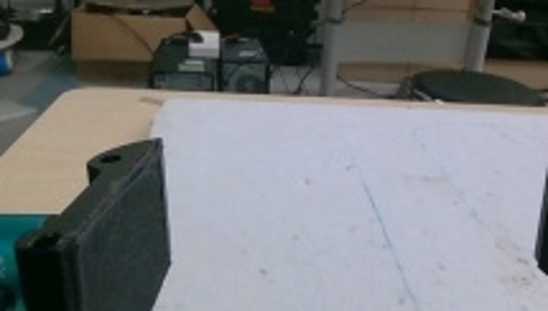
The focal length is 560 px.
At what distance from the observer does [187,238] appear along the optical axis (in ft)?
0.859

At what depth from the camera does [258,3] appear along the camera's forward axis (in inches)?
102.22

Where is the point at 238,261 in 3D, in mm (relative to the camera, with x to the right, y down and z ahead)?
(-15, 47, 247)

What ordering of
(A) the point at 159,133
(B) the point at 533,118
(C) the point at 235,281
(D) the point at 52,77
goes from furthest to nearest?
(D) the point at 52,77 → (B) the point at 533,118 → (A) the point at 159,133 → (C) the point at 235,281

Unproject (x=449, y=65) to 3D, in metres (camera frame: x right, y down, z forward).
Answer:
(0.841, -0.432, 2.598)

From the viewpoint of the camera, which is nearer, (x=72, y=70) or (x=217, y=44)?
(x=217, y=44)

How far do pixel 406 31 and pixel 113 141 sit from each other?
234.1 cm

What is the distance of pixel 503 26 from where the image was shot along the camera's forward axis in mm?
2624

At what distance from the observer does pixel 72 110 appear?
438 millimetres

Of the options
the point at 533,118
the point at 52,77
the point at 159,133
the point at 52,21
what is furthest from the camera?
the point at 52,21

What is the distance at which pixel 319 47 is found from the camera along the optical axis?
2.665m

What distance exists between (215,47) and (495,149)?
1298mm

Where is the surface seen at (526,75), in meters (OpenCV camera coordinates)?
(1.248, -0.397, 2.667)

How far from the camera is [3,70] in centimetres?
246.6

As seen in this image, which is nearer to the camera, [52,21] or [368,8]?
[368,8]

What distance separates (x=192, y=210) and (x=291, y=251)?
0.201 feet

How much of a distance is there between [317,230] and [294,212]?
0.069 ft

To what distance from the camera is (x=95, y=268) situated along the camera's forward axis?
0.075m

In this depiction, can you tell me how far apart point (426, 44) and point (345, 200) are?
7.960 feet

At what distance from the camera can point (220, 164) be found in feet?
1.102

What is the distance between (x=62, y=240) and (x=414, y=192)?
0.263 meters

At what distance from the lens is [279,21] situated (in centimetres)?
261.6

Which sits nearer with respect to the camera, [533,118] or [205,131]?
[205,131]
